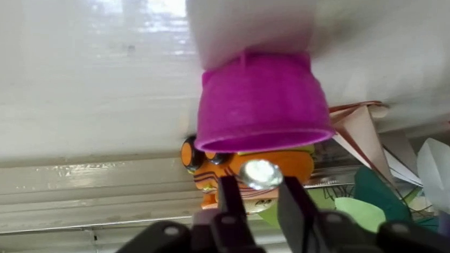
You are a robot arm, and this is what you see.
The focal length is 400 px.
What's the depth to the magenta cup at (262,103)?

14.7cm

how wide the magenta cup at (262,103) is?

5.2cm

